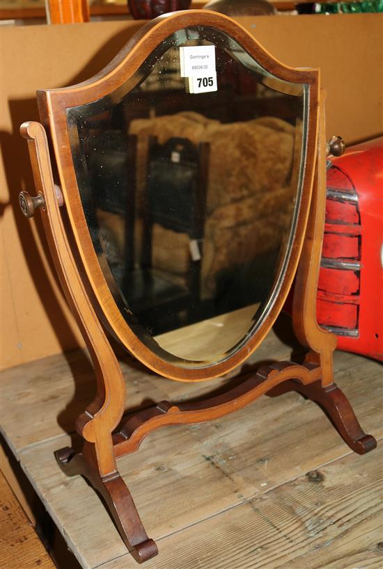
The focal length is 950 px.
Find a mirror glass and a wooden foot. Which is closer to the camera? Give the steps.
Mirror glass: pixel (192, 193), depth ≈ 119.1 cm
Wooden foot: pixel (113, 502), depth ≈ 103.4 cm
Depths: 103.4 < 119.1
Closer: wooden foot
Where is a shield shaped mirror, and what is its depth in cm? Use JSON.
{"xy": [187, 231], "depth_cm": 117.1}
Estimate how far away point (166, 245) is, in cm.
117.3
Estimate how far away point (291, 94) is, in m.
1.083
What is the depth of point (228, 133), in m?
1.250
